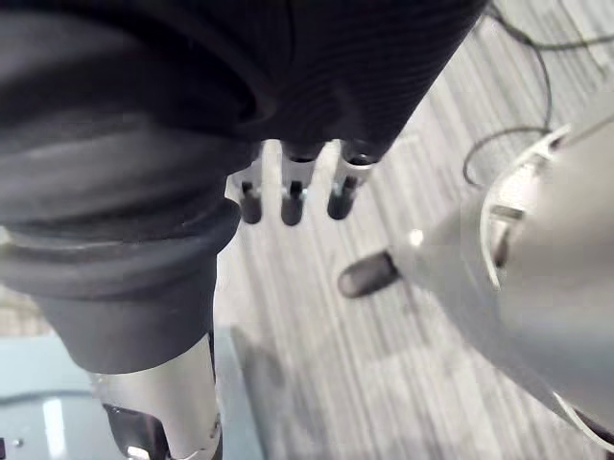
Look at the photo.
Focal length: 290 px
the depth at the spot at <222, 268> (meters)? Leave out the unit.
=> 0.706
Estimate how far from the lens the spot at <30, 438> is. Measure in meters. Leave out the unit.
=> 0.221
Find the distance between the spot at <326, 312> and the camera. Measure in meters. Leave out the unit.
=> 0.615
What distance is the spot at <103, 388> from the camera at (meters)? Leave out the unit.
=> 0.073
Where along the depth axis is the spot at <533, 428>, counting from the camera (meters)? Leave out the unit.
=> 0.487
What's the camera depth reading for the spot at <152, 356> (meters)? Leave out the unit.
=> 0.069
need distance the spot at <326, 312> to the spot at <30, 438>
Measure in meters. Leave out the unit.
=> 0.478
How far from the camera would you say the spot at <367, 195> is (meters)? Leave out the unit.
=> 0.625
